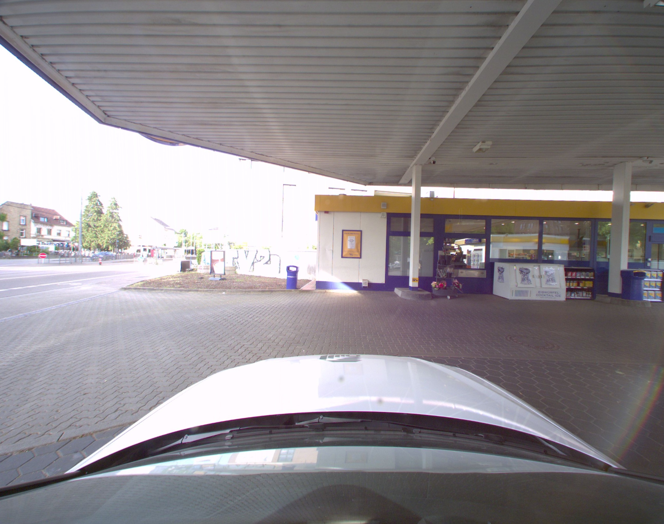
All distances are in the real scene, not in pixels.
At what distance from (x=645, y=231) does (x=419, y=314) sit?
9.79m

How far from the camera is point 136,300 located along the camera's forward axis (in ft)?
28.6

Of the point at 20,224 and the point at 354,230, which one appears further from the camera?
the point at 20,224

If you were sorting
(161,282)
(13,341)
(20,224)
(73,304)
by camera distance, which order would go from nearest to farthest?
(13,341)
(73,304)
(161,282)
(20,224)

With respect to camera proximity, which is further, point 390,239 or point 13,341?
point 390,239

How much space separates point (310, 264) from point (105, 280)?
13.4 meters

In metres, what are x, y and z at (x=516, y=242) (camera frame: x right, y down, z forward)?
(9.87, -0.96, 13.68)

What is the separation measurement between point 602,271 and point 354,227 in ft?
30.2

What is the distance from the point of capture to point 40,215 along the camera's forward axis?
210 feet

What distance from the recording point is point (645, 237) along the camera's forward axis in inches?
355

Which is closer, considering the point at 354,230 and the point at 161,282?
the point at 354,230

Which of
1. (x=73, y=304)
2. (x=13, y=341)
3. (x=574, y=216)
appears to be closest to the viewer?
(x=13, y=341)

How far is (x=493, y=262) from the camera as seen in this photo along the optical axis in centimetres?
922

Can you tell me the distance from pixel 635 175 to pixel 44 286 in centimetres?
2637

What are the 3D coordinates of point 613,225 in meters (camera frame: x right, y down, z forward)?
(9.32, -1.17, 8.36)

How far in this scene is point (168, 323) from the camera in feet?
18.5

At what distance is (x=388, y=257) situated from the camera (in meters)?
9.42

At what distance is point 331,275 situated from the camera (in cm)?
942

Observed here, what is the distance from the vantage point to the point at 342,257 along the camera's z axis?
9.37 meters

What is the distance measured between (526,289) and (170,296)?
493 inches

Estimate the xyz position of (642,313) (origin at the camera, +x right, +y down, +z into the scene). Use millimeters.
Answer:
(8326, 1422, 6771)

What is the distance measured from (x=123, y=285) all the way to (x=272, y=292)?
9.00 metres

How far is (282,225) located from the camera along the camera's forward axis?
39.9 meters
